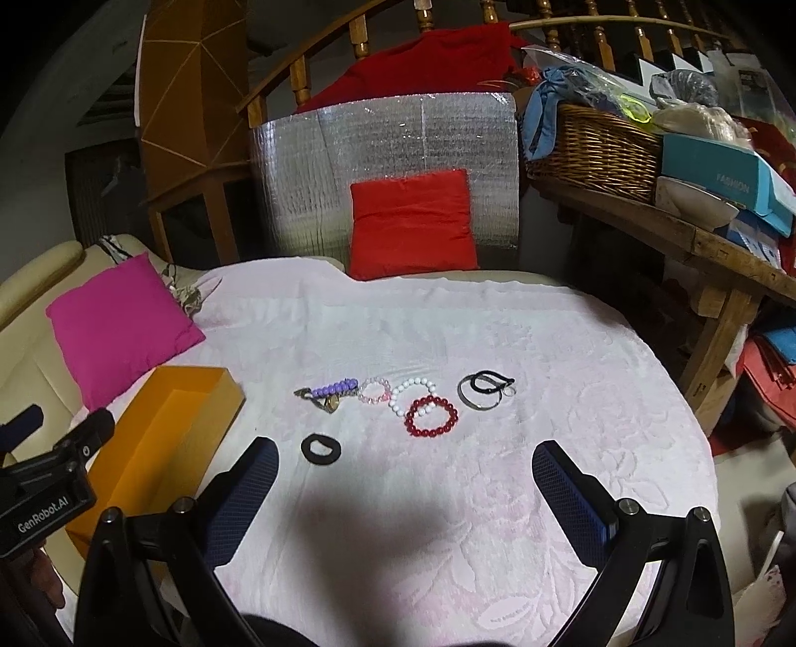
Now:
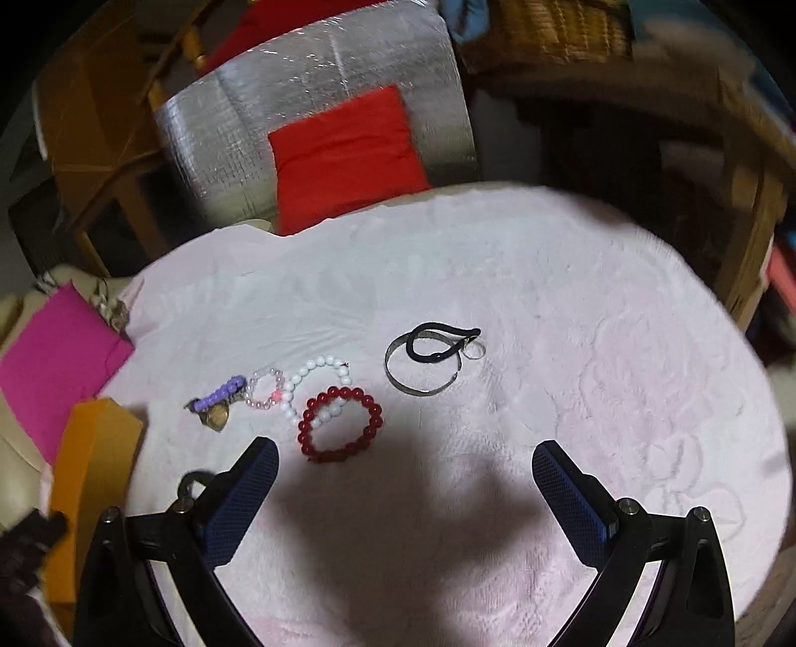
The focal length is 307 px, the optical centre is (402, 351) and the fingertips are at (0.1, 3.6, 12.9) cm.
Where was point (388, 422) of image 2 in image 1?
[459, 420]
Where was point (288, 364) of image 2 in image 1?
[391, 378]
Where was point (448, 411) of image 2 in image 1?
[493, 419]
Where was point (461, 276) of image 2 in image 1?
[504, 346]
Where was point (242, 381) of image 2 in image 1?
[355, 383]
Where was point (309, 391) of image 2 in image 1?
[409, 397]
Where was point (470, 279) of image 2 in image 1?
[510, 349]
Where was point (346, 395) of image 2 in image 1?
[436, 402]
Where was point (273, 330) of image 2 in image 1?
[370, 354]
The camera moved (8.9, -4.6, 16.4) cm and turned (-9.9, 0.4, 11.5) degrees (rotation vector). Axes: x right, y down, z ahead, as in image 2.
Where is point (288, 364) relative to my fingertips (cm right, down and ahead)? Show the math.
In image 1: (391, 378)
Lens distortion: small
With the camera's turn undone = (391, 378) rotated by (9.9, -0.4, -11.5) degrees = (389, 327)
Shift in x = 389 - 288 = 101 px
Pixels from centre = 389 - 402 = -13 px
Depth = (focal length × move right - pixels from centre × move ahead) / shift = (307 × 8.9 - (-13) × 16.4) / 101 = (2732.3 - (-213.2)) / 101 = 2945.5 / 101 = 29.2 cm
Right of the camera ≈ -11.4 cm
Down from the camera ≈ 1.3 cm
Offset = (right, down, depth) - fingertips = (-11.4, 1.3, 29.2) - (0.1, 3.6, 12.9) = (-11.5, -2.3, 16.3) cm
Would closing now pinch that exact spot? no
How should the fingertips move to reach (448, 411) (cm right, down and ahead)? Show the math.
In image 1: (493, 419)
Lens distortion: small
With the camera's turn undone = (493, 419) rotated by (9.9, -0.4, -11.5) degrees = (495, 346)
Shift in y = 346 - 411 = -65 px
Pixels from centre = 346 - 351 = -5 px
Depth = (focal length × move down - pixels from centre × move ahead) / shift = (307 × (-4.6) - (-5) × 16.4) / (-65) = (-1412.2 - (-82)) / (-65) = -1330.2 / (-65) = 20.5 cm
Right of the camera = (x - centre x) × depth / focal length = (448 - 402) × 20.5 / 307 = 3.1 cm
Down from the camera = (y - centre y) × depth / focal length = (411 - 351) × 20.5 / 307 = 4.0 cm
Offset = (right, down, depth) - fingertips = (3.1, 4.0, 20.5) - (0.1, 3.6, 12.9) = (3.0, 0.4, 7.6) cm
Would closing now pinch that exact spot? no
